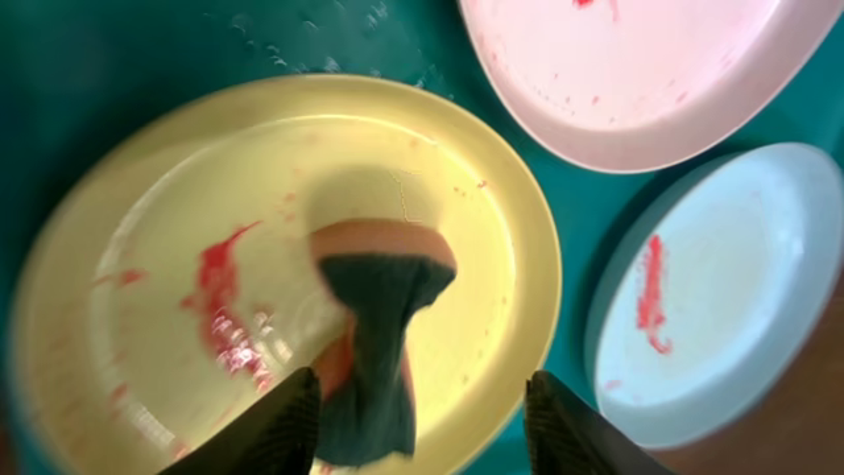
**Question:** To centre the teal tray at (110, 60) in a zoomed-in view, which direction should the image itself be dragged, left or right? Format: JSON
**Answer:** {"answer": "right"}

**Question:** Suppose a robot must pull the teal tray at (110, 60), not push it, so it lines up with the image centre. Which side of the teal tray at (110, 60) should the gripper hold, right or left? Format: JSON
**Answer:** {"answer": "right"}

